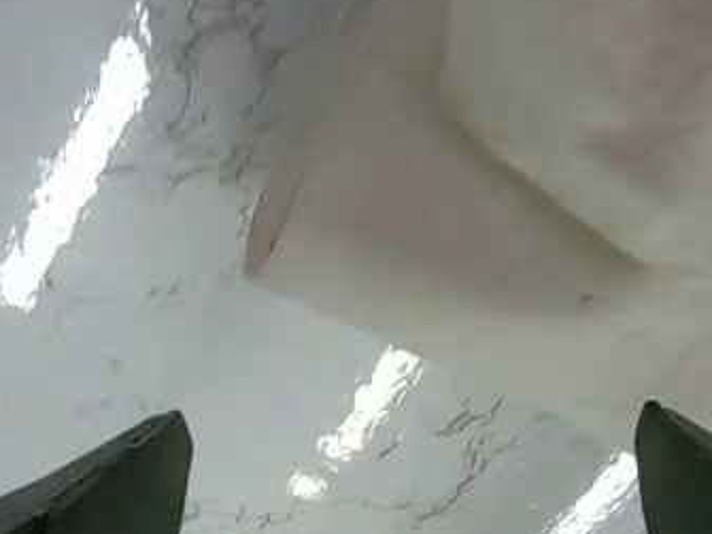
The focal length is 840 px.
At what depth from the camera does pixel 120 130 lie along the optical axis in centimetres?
19.5

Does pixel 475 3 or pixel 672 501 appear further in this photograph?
pixel 475 3

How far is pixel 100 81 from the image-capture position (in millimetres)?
191

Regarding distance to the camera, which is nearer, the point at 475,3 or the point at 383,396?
the point at 475,3

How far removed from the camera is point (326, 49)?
0.625ft

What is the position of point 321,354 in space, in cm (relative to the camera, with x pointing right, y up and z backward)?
(-0.9, -2.3, -22.0)

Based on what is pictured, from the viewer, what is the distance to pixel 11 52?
0.615 feet

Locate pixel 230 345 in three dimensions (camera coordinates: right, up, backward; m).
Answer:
(-0.032, -0.021, -0.217)

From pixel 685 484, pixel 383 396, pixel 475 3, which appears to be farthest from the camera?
pixel 383 396

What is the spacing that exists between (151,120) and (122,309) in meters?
0.049

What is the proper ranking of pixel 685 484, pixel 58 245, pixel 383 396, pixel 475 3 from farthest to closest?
pixel 383 396, pixel 58 245, pixel 475 3, pixel 685 484

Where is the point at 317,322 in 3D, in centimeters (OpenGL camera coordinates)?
(-1.0, -1.4, -21.6)

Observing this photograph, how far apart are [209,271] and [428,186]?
0.058 m

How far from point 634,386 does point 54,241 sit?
0.153m

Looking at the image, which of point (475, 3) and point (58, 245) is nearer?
point (475, 3)

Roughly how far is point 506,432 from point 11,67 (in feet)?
0.506

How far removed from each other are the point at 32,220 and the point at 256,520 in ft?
0.338

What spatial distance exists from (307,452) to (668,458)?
12.4 centimetres

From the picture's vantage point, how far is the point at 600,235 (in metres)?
0.202

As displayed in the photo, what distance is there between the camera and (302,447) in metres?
0.231

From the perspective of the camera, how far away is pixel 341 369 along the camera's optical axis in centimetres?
22.2

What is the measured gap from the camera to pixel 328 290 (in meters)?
0.208

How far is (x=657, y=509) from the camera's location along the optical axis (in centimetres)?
13.2
